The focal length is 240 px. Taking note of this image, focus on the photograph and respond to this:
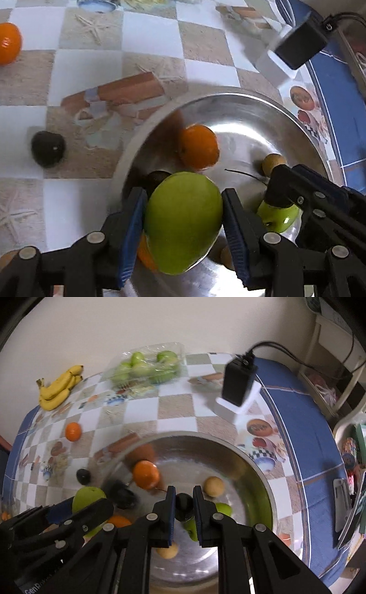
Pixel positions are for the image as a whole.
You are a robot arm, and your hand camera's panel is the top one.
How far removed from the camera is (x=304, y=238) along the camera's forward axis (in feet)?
0.32

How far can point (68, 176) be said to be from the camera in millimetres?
167

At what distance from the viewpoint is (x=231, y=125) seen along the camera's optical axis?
0.749 ft

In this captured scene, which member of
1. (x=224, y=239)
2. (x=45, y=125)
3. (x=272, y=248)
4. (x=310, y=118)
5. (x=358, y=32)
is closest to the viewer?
(x=272, y=248)

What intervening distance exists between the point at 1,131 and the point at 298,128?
28.7cm

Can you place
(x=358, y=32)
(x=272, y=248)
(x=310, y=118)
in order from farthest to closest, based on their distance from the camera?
(x=358, y=32) → (x=310, y=118) → (x=272, y=248)

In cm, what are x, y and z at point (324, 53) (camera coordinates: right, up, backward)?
(29.0, 18.9, -38.6)

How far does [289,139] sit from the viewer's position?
0.24m

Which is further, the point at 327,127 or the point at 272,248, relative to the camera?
the point at 327,127

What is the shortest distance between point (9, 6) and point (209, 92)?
251mm

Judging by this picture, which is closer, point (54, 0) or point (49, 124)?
point (49, 124)

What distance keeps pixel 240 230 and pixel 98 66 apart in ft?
0.62

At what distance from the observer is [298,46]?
0.759 ft

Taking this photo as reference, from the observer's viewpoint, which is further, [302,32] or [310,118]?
[310,118]

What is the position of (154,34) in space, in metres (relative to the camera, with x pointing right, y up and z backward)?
(-0.032, 0.125, -0.235)

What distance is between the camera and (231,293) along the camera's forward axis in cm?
18.5

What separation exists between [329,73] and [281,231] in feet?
1.10

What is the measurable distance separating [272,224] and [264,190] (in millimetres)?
47

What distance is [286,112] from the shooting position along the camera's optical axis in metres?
0.23

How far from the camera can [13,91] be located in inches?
6.44

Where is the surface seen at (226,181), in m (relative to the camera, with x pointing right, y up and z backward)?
(0.041, -0.031, -0.216)

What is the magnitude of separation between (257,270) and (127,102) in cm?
17.4

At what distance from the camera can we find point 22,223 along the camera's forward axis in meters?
0.14
